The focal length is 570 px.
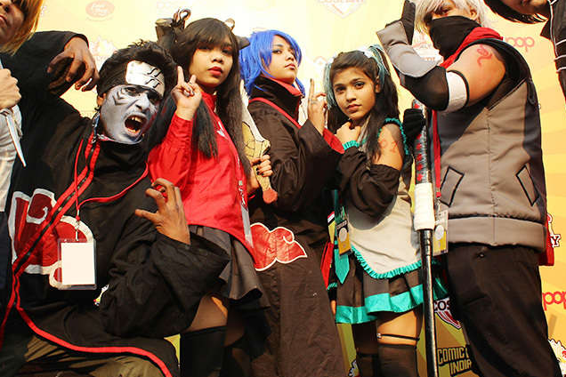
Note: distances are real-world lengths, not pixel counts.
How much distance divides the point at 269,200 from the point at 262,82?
25.0 inches

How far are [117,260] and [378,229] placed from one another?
1.14 meters

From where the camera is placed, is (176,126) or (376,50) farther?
(376,50)

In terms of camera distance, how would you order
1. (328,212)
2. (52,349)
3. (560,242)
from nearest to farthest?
(52,349), (328,212), (560,242)

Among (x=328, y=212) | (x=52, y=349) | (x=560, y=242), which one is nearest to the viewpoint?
(x=52, y=349)

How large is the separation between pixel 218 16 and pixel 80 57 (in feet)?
5.71

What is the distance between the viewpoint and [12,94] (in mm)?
1784

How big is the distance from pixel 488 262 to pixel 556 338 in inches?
67.6

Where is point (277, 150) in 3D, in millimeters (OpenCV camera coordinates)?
(-25, -165, 2498)

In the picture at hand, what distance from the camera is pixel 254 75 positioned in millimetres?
2703

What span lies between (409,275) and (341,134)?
2.55 ft

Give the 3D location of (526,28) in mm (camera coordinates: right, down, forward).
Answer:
(1633, -1077, 3834)

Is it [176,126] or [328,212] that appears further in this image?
[328,212]

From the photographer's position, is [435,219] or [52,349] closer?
[52,349]

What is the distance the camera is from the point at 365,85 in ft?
8.99

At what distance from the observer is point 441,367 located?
11.1ft

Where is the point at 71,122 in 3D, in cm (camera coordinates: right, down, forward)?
(-85, -27, 232)

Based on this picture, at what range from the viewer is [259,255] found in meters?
2.40

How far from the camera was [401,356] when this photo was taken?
2.39 m

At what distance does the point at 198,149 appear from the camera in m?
2.29

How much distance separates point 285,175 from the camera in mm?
2400

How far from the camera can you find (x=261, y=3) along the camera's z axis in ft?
12.6

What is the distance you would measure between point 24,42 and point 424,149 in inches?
66.7
